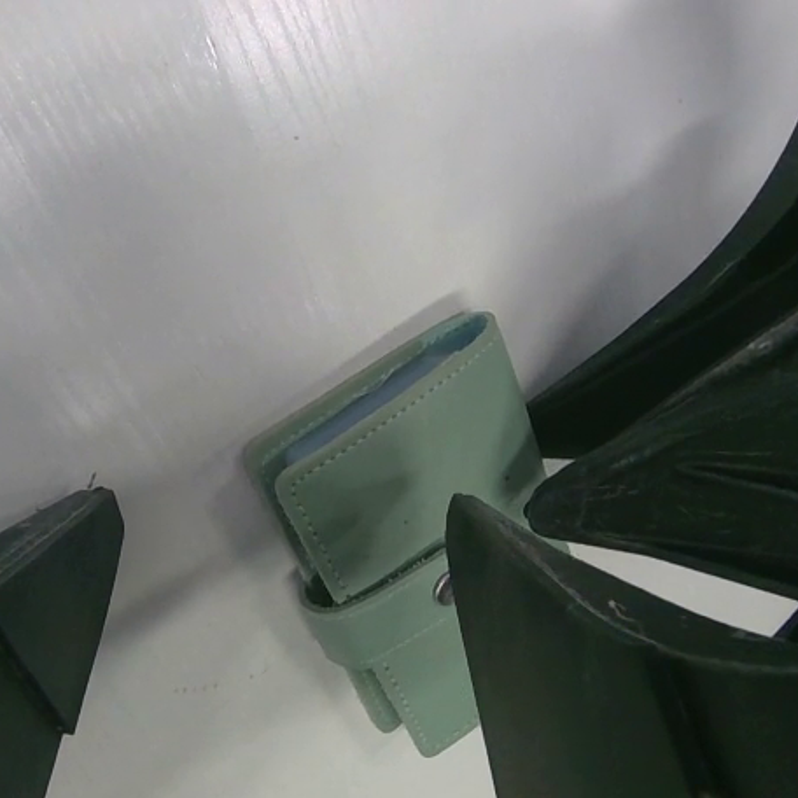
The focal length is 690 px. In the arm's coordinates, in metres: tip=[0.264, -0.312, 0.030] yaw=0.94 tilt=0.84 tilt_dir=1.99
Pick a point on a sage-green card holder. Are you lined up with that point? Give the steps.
Sage-green card holder: at (359, 473)
Where the gripper would land if lowered vertically: (250, 484)
Gap right in the image ≈ 0.021 m
Gap up in the image ≈ 0.003 m
Image right, in the arm's axes = (cos(yaw), sin(yaw)) = (cos(0.94), sin(0.94)) = (0.590, 0.808)
Image up, in the arm's axes = (-sin(yaw), cos(yaw)) = (-0.808, 0.590)
Move = gap right * image right + gap up * image up = 0.021 * (0.590, 0.808) + 0.003 * (-0.808, 0.590) = (0.010, 0.019) m
Goal = tip + move = (0.264, -0.312) + (0.010, 0.019) = (0.274, -0.293) m
Distance to move = sqrt(0.010^2 + 0.019^2) = 0.021 m
Lined up (within 0.02 m)? 0.021 >= 0.02, so no
